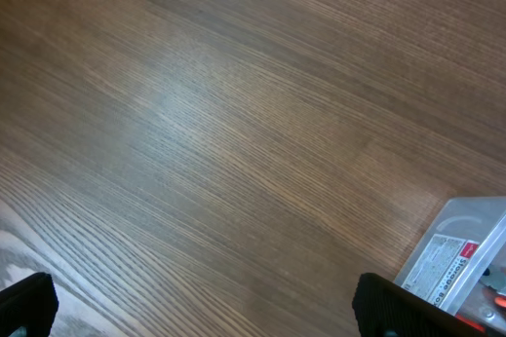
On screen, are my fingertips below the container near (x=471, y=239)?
Yes.

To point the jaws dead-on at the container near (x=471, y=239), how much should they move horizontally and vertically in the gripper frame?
Move the gripper 193 millimeters right and 70 millimeters down.

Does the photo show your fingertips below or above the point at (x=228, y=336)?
The fingertips appear above the point at (x=228, y=336) in the photo.

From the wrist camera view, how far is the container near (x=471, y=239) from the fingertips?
About 236 millimeters straight-line.

